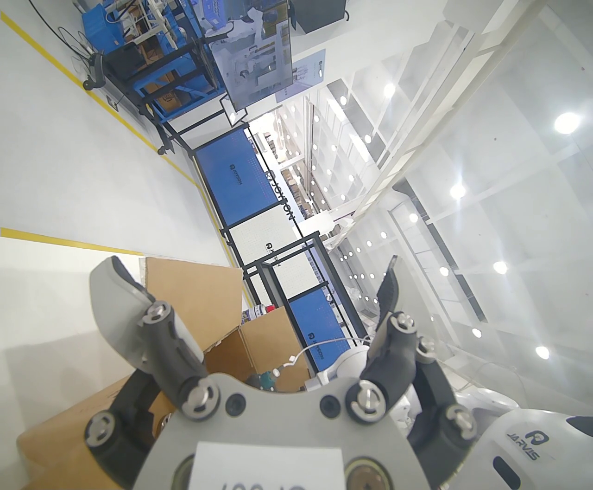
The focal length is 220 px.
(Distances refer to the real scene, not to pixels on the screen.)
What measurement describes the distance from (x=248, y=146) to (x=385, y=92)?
3.600 metres

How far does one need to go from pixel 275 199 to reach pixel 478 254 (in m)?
4.944

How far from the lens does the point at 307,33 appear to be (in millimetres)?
3075

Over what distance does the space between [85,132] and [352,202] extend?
6536 millimetres

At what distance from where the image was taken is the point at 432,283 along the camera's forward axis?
6.165 metres

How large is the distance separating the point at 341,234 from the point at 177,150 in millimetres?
5348

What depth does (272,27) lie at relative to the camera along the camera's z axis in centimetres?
214.2

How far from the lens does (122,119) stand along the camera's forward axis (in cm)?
206.2

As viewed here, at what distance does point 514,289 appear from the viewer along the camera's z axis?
4519 millimetres

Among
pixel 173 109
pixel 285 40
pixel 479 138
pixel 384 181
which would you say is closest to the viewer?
pixel 285 40

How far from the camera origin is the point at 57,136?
1201 mm

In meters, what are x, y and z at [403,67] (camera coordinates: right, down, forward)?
(2.464, -3.729, 4.310)

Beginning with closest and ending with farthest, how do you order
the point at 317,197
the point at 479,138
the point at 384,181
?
1. the point at 479,138
2. the point at 384,181
3. the point at 317,197

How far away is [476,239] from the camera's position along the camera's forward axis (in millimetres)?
4870

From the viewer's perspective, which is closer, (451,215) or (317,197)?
(451,215)

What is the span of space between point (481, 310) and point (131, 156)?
747.5 cm

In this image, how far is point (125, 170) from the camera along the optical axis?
1775mm

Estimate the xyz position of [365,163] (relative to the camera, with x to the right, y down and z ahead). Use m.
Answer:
(2.305, -2.384, 6.137)

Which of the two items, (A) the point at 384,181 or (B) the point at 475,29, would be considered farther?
(A) the point at 384,181

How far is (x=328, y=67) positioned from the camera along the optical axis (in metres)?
3.507

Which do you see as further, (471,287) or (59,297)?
(471,287)

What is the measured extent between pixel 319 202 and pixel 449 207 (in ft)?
11.168

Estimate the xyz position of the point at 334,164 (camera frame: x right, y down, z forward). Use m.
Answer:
(1.604, -2.646, 6.878)
